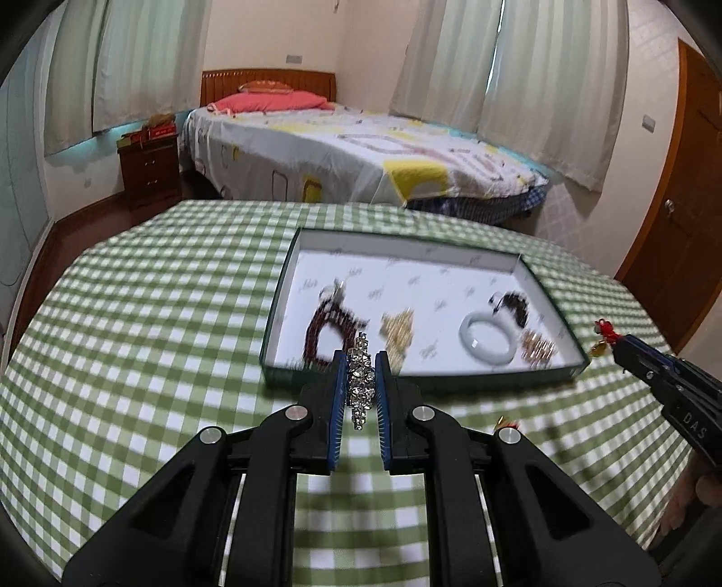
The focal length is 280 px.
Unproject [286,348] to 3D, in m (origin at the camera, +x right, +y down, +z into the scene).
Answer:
(-0.066, 0.051, 0.238)

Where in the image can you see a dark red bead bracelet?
(332,332)

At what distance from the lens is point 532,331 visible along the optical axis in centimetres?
29.9

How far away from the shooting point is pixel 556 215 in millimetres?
1412

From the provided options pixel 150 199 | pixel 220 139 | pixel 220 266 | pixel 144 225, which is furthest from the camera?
pixel 150 199

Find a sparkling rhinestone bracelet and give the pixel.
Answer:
(360, 384)

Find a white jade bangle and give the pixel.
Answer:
(488, 343)

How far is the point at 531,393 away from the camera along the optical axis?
22.9cm

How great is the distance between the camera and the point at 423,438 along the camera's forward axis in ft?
0.234

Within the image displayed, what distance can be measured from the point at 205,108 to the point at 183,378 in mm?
2242

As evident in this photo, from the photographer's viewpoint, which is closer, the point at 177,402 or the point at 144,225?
the point at 177,402

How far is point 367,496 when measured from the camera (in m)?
0.152

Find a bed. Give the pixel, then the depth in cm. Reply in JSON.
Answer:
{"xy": [361, 154], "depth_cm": 57.5}

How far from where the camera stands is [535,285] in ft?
1.112

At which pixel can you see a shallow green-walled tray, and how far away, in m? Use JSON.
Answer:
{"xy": [451, 382], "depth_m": 0.206}

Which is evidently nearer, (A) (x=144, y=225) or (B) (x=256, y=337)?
(B) (x=256, y=337)

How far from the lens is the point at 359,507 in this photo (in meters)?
0.144

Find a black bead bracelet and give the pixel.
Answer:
(515,307)

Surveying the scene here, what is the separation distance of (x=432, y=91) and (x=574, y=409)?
209.0 cm

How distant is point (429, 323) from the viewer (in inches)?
11.32

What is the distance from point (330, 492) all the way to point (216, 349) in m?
0.156

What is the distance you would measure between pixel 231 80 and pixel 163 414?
2.505 meters

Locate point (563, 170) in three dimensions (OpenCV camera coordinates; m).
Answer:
(1.217, -0.728, 1.229)
